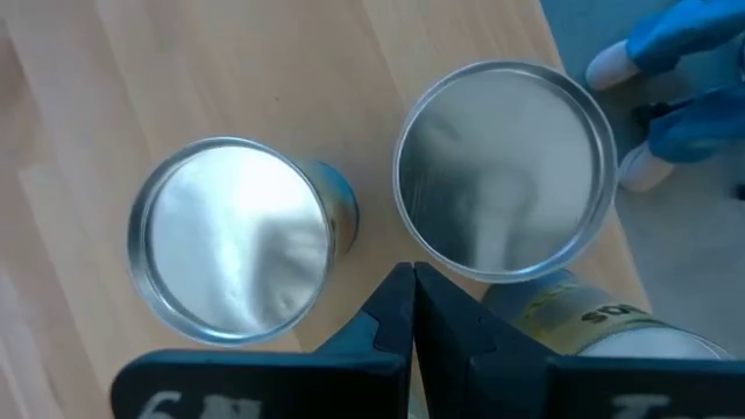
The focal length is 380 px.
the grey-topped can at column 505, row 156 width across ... 6.8 centimetres
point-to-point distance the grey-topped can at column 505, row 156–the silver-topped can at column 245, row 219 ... 8.6 centimetres
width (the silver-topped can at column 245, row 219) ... 6.8 centimetres
